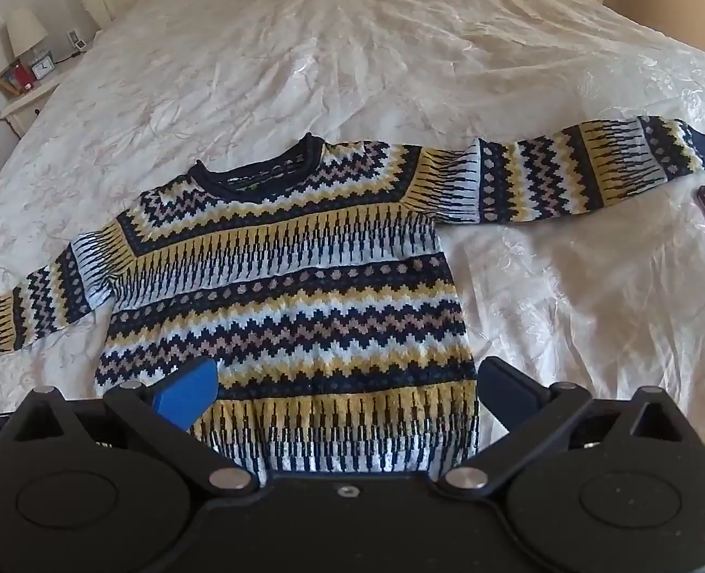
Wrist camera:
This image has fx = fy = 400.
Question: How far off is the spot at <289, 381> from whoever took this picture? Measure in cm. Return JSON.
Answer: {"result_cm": 36}

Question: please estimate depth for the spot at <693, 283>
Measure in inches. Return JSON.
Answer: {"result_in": 11}

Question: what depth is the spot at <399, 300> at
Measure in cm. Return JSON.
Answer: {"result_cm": 38}

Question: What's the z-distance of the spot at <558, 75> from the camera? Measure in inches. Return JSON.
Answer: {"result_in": 18}

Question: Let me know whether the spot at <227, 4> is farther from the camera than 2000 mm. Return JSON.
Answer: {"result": false}

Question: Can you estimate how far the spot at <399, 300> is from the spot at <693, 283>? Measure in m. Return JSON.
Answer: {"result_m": 0.30}

